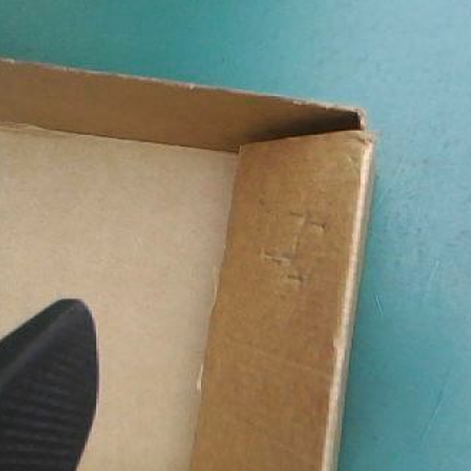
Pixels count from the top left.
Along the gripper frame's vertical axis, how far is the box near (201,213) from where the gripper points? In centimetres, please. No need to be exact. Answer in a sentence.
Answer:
The up/down move of the end effector in its own frame that lines it up with the box near (201,213) is 8 cm down.
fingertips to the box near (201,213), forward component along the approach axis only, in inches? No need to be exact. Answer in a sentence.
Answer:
Moving straight along its axis, the tool tip reaches the level of the box near (201,213) after 9 in.
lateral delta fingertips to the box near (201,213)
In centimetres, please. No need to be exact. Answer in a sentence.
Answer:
The lateral shift required before the jaws line up with the box near (201,213) is 6 cm left.
